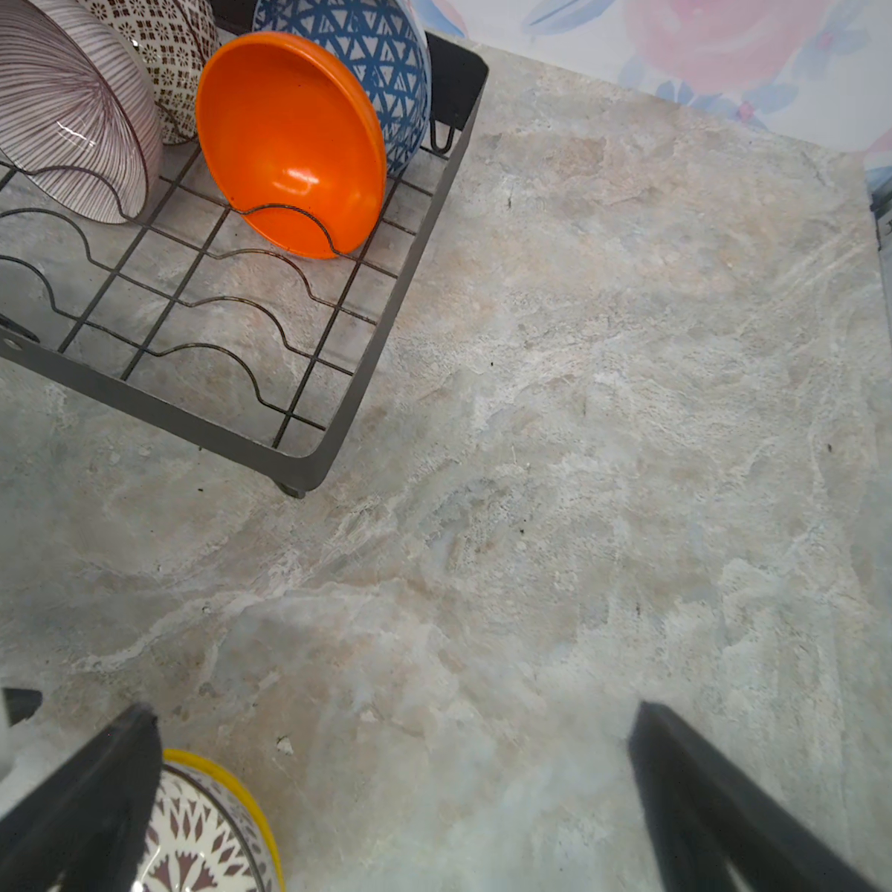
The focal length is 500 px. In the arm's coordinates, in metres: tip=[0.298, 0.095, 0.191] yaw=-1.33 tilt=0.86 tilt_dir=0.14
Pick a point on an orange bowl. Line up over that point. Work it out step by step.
Orange bowl: pixel (289, 131)
Spot straight below the gripper: (350, 686)
Offset right in the picture ≈ -0.048 m
Offset up in the picture ≈ 0.278 m
Picture right, in the arm's axes = (cos(yaw), sin(yaw)) = (cos(-1.33), sin(-1.33)) = (0.238, -0.971)
Picture up, in the arm's axes = (-sin(yaw), cos(yaw)) = (0.971, 0.238)
Move = offset right × picture right + offset up × picture up = -0.048 × (0.238, -0.971) + 0.278 × (0.971, 0.238) = (0.259, 0.113) m
Target = tip + move = (0.298, 0.095) + (0.259, 0.113) = (0.557, 0.208) m
Length of the move = √(0.259² + 0.113²) = 0.283 m
Lined up to begin with (within 0.02 m)? 0.283 ≥ 0.02, so no
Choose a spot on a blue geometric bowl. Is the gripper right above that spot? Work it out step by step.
Blue geometric bowl: pixel (369, 32)
Spot straight below the gripper: (350, 686)
Offset right in the picture ≈ -0.004 m
Offset up in the picture ≈ 0.305 m
Picture right, in the arm's axes = (cos(yaw), sin(yaw)) = (cos(-1.33), sin(-1.33)) = (0.238, -0.971)
Picture up, in the arm's axes = (-sin(yaw), cos(yaw)) = (0.971, 0.238)
Move = offset right × picture right + offset up × picture up = -0.004 × (0.238, -0.971) + 0.305 × (0.971, 0.238) = (0.295, 0.076) m
Target = tip + move = (0.298, 0.095) + (0.295, 0.076) = (0.593, 0.171) m
Length of the move = √(0.295² + 0.076²) = 0.305 m
Lined up (within 0.02 m)? 0.305 ≥ 0.02, so no
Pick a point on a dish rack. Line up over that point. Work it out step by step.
Dish rack: pixel (224, 339)
Spot straight below the gripper: (350, 686)
Offset right in the picture ≈ -0.084 m
Offset up in the picture ≈ 0.184 m
Picture right, in the arm's axes = (cos(yaw), sin(yaw)) = (cos(-1.33), sin(-1.33)) = (0.238, -0.971)
Picture up, in the arm's axes = (-sin(yaw), cos(yaw)) = (0.971, 0.238)
Move = offset right × picture right + offset up × picture up = -0.084 × (0.238, -0.971) + 0.184 × (0.971, 0.238) = (0.159, 0.125) m
Target = tip + move = (0.298, 0.095) + (0.159, 0.125) = (0.457, 0.220) m
Length of the move = √(0.159² + 0.125²) = 0.202 m
Lined up to begin with (within 0.02 m)? 0.202 ≥ 0.02, so no
